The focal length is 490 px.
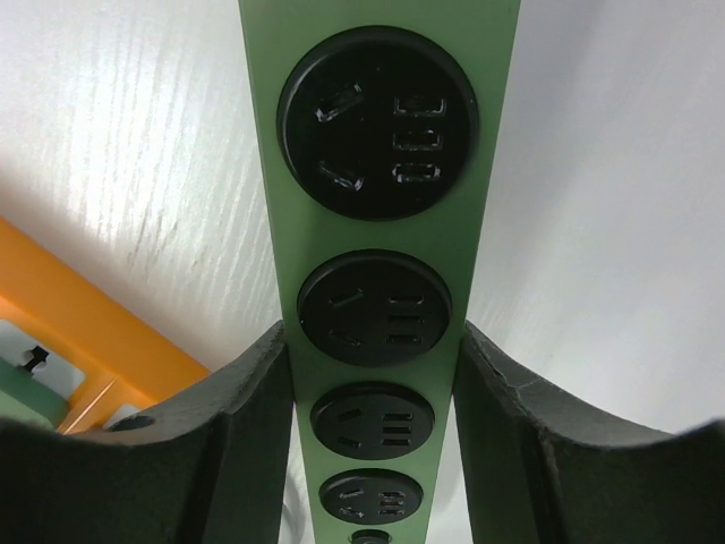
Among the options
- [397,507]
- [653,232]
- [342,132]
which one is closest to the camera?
[342,132]

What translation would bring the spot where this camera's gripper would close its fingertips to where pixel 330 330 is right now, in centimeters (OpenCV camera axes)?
(-1.1, -0.4, -3.7)

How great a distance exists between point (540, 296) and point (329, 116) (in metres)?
0.137

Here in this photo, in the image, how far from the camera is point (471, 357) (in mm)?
108

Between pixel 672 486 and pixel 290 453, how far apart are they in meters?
0.088

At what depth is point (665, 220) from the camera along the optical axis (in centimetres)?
17.9

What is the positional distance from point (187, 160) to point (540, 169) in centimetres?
12.6

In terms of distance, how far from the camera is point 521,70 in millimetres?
161

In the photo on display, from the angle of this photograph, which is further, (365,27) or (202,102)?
(202,102)

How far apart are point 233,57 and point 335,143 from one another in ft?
0.316

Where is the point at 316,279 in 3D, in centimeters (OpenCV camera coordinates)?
(-1.0, 0.2, 10.5)

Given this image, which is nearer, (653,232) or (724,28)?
(724,28)

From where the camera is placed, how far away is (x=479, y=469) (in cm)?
9.2

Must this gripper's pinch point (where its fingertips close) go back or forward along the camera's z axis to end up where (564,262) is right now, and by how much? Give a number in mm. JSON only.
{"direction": "forward", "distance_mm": 37}

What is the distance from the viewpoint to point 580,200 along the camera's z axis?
177mm

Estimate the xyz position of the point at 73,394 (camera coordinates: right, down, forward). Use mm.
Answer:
(-103, 44, 177)

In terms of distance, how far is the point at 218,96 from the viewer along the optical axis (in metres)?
0.167

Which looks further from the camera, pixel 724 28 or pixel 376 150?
pixel 724 28

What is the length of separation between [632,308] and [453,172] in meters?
0.142

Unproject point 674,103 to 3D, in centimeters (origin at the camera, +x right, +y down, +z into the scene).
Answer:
(10.7, -5.8, 16.3)

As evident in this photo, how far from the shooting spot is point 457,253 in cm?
10.4

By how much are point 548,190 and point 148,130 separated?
14.3 centimetres

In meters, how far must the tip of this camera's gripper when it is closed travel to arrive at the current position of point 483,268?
0.061

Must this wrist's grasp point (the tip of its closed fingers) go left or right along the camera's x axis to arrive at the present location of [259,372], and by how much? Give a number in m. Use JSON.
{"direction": "left", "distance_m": 0.025}

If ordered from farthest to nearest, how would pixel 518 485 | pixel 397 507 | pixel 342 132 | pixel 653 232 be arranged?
pixel 653 232 > pixel 397 507 > pixel 342 132 > pixel 518 485

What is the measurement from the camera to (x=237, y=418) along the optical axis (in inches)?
3.08

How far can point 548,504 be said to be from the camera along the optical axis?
58mm
